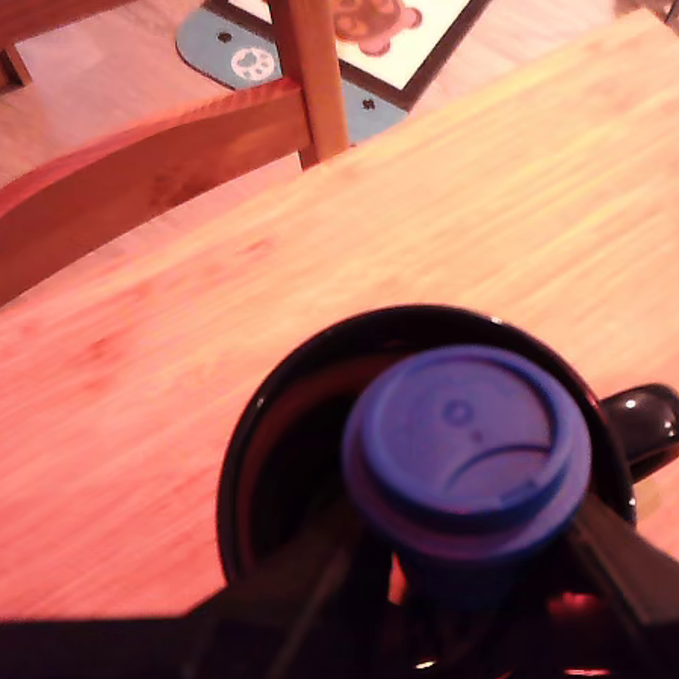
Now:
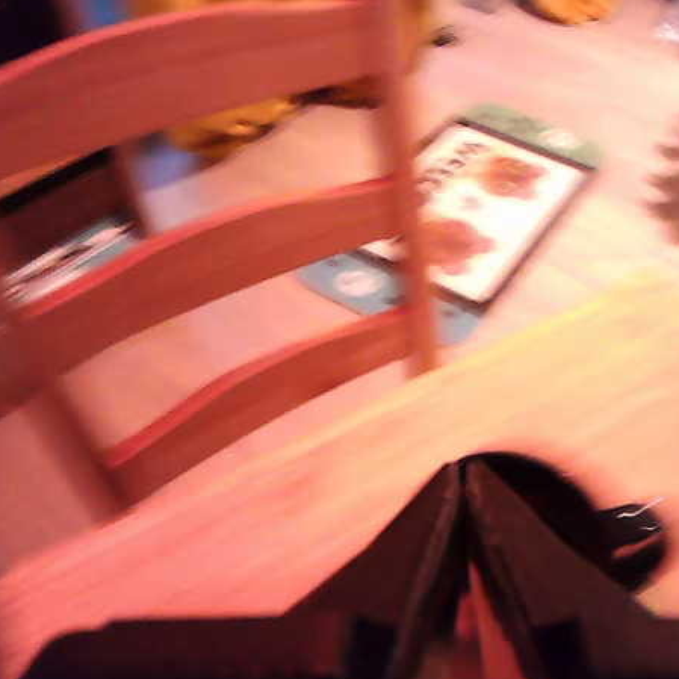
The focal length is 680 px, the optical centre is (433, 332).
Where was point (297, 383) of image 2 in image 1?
[146, 185]
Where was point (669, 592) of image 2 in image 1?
[657, 477]
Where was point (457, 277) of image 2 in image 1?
[377, 59]
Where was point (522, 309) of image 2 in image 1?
[453, 99]
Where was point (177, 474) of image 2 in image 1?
out of view
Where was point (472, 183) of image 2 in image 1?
out of view
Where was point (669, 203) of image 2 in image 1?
out of view
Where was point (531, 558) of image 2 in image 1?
on the gripper
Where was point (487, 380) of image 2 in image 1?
[403, 177]
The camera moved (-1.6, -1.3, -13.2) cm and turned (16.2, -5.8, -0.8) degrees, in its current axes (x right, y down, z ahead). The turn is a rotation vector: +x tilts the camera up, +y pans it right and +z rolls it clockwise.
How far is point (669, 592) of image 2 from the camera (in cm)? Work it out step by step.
Match in image 1: (657, 477)
Lens distortion: small
With the camera's turn undone = (657, 477) rotated by (-16.2, 5.8, 0.8) degrees = (764, 713)
Parallax in y = 713 - 592 = 121 px
Pixels from centre = 713 - 332 = 381 px
Depth = (focal length × move down - pixels from centre × move ahead) / parallax = (680 × (-1.3) - 381 × (-13.2)) / 121 = (-884 - (-5029.2)) / 121 = 4145.2 / 121 = 34.3 cm
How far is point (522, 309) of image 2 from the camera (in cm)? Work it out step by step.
Match in image 1: (453, 99)
Lens distortion: small
With the camera's turn undone = (453, 99) rotated by (-16.2, 5.8, 0.8) degrees = (522, 300)
Parallax in y = 300 - 309 = -9 px, too small to triangulate
Estimated depth ≈ 148.0 cm
